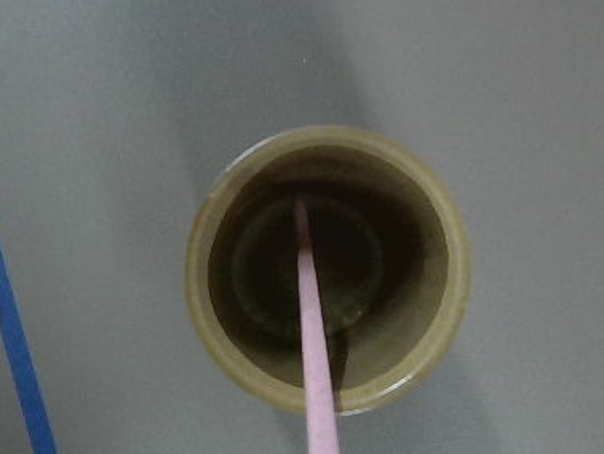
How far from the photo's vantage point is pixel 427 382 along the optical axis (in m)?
0.344

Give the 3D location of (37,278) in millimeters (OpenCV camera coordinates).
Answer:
(-122, 24, 339)

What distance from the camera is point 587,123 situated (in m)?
0.351

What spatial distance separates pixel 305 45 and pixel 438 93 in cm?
6.7

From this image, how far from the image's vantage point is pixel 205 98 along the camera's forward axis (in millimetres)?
346

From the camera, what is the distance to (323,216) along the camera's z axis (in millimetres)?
276

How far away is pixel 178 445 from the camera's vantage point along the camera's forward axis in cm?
33.9

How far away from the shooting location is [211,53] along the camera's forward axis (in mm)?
347

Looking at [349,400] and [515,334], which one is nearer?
[349,400]

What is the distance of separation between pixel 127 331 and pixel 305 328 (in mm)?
165

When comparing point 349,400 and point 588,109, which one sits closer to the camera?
point 349,400

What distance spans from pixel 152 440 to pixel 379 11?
22.6cm

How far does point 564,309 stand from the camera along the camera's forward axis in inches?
13.68

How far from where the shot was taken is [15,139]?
34.1 cm

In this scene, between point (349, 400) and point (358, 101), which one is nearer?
point (349, 400)

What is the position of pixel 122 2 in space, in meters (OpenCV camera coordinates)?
(-0.087, -0.108, 0.346)

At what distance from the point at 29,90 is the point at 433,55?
19.4cm

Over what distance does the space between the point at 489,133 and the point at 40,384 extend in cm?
23.8

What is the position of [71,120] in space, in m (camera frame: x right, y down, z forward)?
(-0.110, -0.050, 0.343)

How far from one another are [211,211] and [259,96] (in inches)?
6.11

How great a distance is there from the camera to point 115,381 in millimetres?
339
